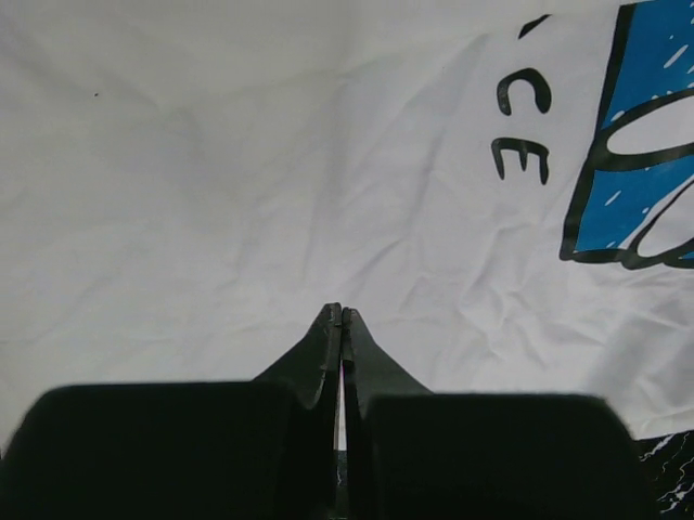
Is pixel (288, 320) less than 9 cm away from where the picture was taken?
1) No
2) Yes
1) No
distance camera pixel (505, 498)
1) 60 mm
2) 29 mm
2) 29 mm
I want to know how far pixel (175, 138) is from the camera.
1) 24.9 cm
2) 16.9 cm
2) 16.9 cm
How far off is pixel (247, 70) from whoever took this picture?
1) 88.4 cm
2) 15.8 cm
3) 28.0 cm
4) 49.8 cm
2) 15.8 cm
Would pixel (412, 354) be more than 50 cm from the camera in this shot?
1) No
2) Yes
1) No
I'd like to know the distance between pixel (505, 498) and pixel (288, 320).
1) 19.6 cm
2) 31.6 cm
1) 19.6 cm
